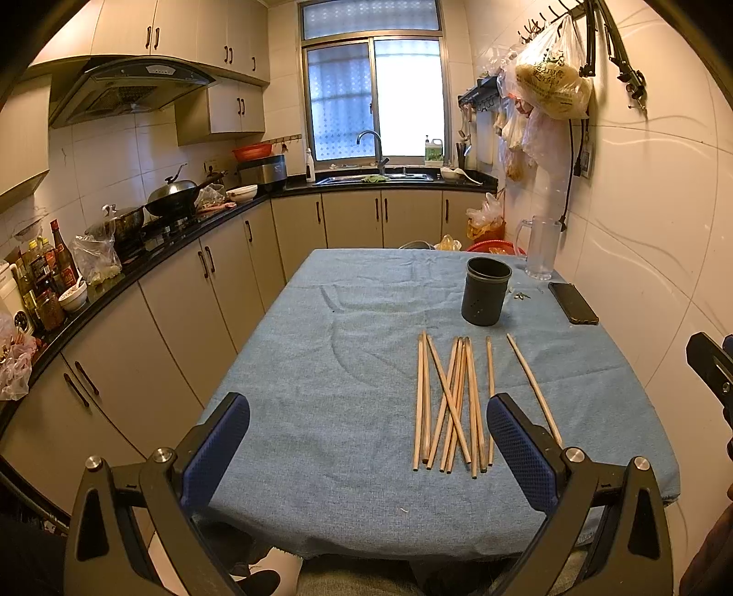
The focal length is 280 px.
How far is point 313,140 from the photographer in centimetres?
199.5

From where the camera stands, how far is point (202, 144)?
148.0 centimetres

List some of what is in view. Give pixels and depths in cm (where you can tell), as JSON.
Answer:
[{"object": "empty dark cylindrical holder", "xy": [486, 291], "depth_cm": 43.6}, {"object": "blue tablecloth", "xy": [321, 367], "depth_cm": 40.6}, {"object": "kitchen counter", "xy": [140, 262], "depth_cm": 77.0}, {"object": "glass mug", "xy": [541, 248]}, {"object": "black phone", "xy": [573, 303], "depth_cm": 50.4}]

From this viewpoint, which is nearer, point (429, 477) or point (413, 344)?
point (429, 477)

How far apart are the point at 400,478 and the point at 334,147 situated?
237.1 cm

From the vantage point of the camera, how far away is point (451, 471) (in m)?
0.257

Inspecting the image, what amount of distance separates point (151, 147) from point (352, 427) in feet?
6.006

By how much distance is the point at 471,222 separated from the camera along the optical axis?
1.414 m

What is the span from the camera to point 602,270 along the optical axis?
55.9cm

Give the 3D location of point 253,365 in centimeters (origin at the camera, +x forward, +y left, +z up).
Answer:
(41.1, 17.7, -7.8)

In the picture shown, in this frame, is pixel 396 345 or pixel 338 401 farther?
pixel 396 345

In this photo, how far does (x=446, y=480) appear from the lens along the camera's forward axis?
0.818 ft

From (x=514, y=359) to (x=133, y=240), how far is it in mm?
1360

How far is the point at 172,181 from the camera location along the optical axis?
1.072 meters

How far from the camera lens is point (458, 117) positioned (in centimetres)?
168.0

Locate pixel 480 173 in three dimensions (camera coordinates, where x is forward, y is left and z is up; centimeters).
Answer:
(165.9, -78.8, 98.1)

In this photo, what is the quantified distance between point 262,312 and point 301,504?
1584 mm

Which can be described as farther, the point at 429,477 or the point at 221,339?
the point at 221,339
